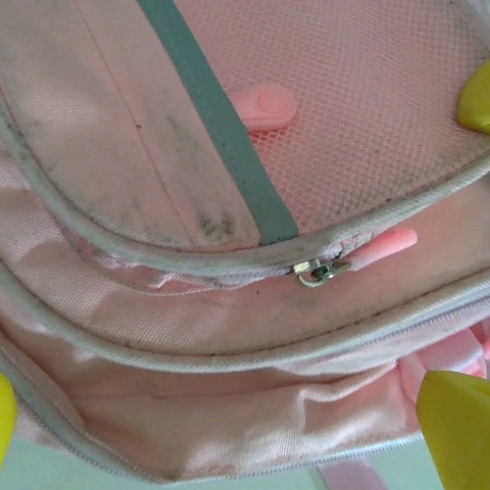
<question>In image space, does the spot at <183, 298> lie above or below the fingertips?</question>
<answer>Above</answer>
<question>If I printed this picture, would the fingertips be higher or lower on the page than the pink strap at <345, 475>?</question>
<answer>Higher</answer>
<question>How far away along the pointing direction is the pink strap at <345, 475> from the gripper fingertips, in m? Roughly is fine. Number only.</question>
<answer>0.06</answer>
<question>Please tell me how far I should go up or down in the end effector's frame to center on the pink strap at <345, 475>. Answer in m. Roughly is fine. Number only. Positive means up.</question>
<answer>-0.12</answer>
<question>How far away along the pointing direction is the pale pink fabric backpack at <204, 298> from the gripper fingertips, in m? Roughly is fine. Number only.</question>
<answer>0.04</answer>
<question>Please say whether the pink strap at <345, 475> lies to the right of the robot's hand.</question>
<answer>Yes</answer>
